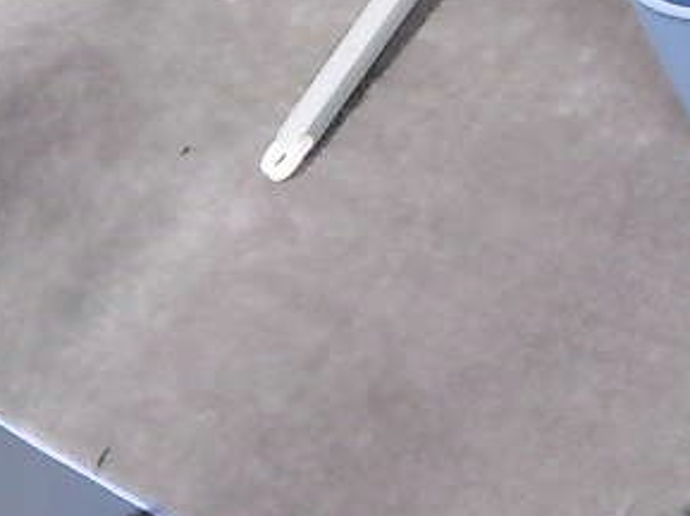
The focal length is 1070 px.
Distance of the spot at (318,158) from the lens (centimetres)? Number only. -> 49.7
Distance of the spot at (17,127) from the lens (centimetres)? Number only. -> 60.6
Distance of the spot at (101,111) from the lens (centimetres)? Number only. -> 58.2
